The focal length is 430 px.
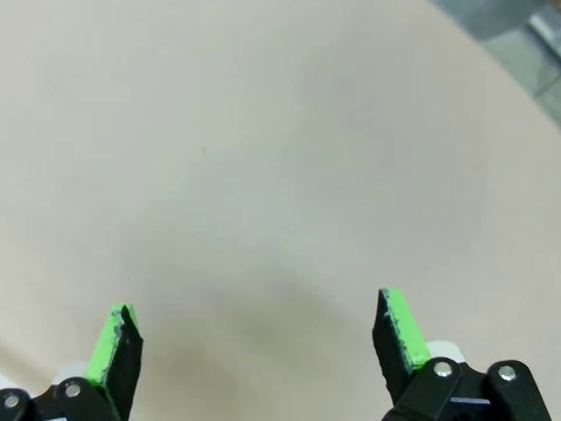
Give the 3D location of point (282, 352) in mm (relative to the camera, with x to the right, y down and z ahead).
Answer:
(2, 90, 263)

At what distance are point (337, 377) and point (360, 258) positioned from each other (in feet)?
0.267

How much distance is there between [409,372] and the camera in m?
0.105

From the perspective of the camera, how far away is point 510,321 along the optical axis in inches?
11.98

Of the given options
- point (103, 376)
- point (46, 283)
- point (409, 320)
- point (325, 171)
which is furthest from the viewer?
point (325, 171)

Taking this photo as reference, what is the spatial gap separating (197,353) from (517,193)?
0.278 meters

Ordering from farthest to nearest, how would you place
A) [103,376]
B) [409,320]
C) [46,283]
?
1. [46,283]
2. [409,320]
3. [103,376]

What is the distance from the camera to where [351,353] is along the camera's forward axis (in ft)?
0.894

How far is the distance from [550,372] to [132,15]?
451mm

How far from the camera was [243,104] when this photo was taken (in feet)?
0.902

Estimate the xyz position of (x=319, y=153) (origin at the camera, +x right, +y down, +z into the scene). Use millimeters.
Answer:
(27, -38, 283)

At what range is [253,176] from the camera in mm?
271

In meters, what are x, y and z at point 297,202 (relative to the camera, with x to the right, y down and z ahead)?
(0.011, -0.005, 0.276)

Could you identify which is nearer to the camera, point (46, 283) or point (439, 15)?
point (46, 283)

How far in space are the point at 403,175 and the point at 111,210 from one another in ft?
0.654

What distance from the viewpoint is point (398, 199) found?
0.292 m

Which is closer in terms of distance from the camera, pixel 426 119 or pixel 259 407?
pixel 259 407

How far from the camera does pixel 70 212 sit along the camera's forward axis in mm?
243

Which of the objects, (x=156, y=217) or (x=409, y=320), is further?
(x=156, y=217)

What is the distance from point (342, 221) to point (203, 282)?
9.9 centimetres

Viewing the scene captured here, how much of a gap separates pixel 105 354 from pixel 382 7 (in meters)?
0.314

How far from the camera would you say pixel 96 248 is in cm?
24.4

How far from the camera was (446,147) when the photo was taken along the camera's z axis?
1.004 ft
